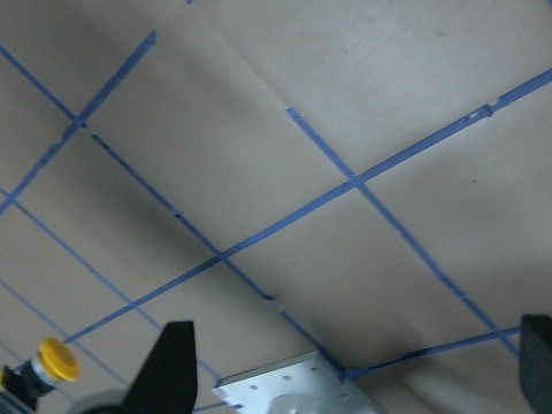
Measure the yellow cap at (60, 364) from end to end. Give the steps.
True size ≈ 4.6 cm
Opposite edges: (45, 339), (69, 379)
Apparent size = sqrt((69 - 45)^2 + (379 - 339)^2) = 47 px
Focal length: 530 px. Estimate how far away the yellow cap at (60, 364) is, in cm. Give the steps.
Depth = focal length * true size / apparent size = 530 * 4.6 / 47 = 51.9 cm
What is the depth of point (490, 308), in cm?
58.2
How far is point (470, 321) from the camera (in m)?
0.604
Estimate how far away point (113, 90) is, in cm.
58.5
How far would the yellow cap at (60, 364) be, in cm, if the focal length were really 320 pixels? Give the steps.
Depth = focal length * true size / apparent size = 320 * 4.6 / 47 = 31.3 cm
